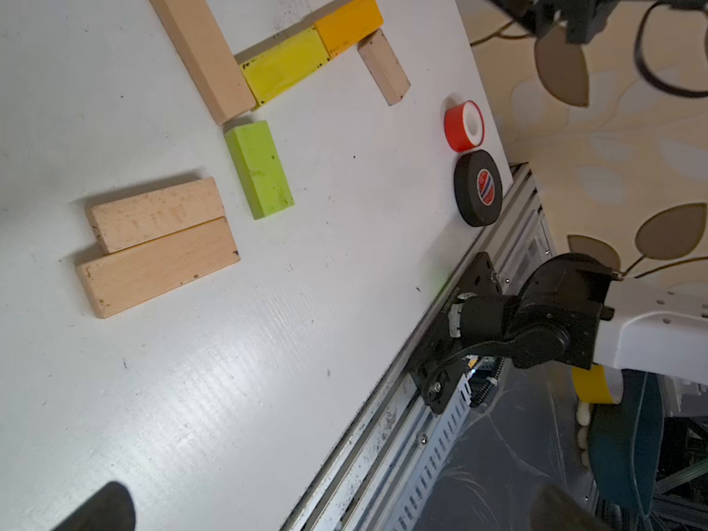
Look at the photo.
What forward distance along the gripper's axis separates the fingertips from the yellow block @ (292, 60) (meters)?

0.280 metres.

Left or right of the claw is the yellow block @ (292, 60)?

Left.

